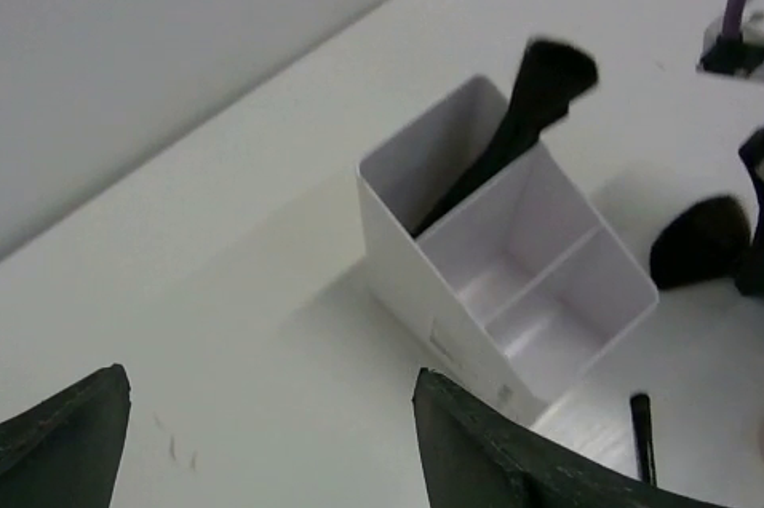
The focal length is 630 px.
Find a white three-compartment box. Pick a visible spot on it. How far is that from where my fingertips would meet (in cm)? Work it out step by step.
Where the fingertips would meet: pixel (270, 382), depth ≈ 14.9 cm
White three-compartment box: pixel (528, 256), depth ≈ 41.3 cm
Ahead = object depth − fingertip depth = 41.3 − 14.9 = 26.4 cm
Right of the fingertips ≈ 15.9 cm
Down from the fingertips ≈ -5.0 cm
Distance = √(ahead² + right² + down²) = √(26.4² + 15.9² + (-5.0)²) = 31.2 cm
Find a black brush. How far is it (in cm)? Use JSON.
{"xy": [705, 240], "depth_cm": 40.5}
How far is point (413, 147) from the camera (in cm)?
34.7
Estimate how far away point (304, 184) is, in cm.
49.0
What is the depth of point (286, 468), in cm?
39.3
